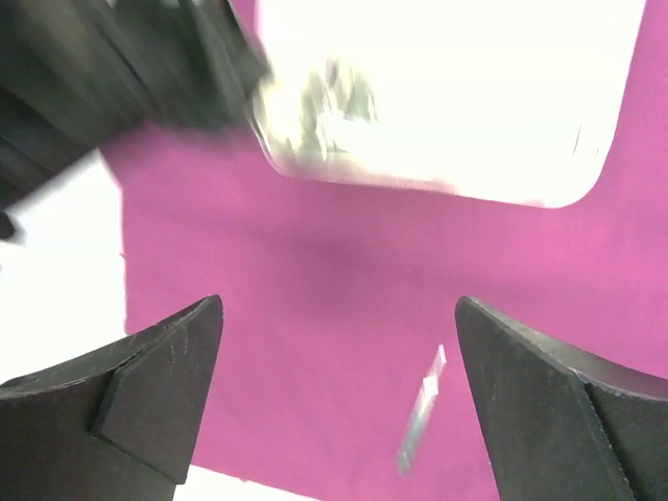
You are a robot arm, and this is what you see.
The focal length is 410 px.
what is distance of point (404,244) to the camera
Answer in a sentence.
Point (404,244) is at a depth of 13.8 in.
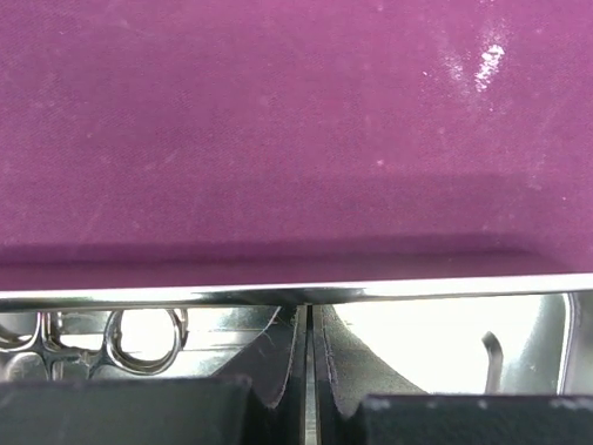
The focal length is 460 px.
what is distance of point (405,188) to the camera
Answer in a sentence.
Point (405,188) is at a depth of 5.6 in.
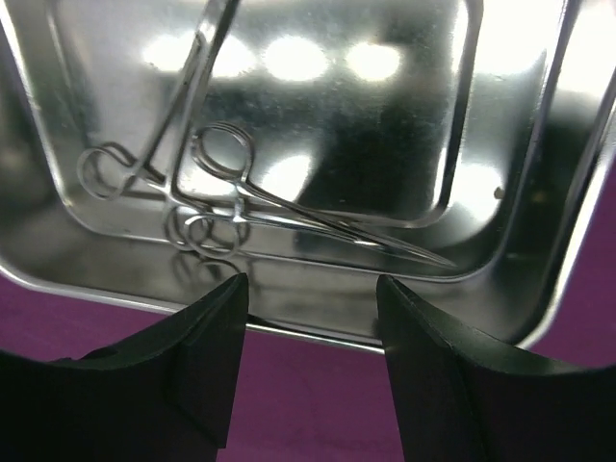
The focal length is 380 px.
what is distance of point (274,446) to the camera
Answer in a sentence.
Point (274,446) is at a depth of 10.3 in.
